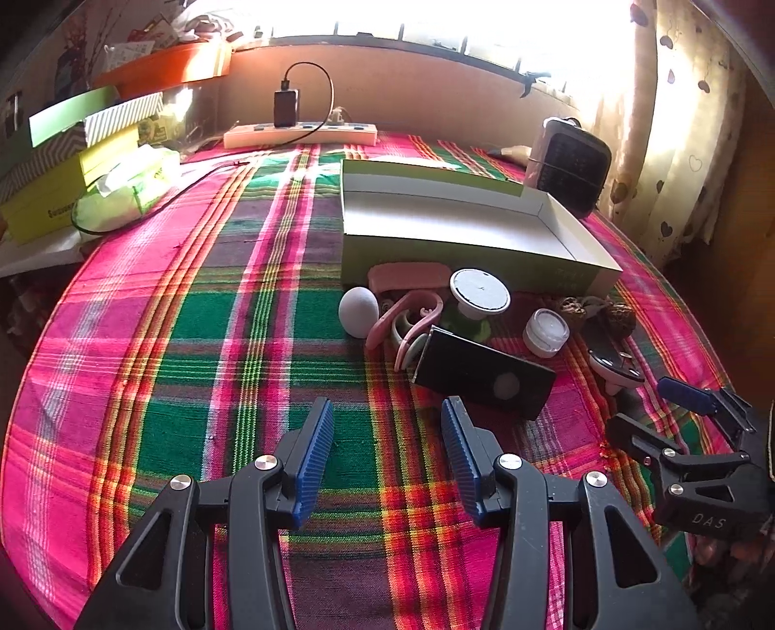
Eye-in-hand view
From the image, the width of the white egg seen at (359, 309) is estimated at 0.020 meters.
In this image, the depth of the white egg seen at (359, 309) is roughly 0.144 meters.
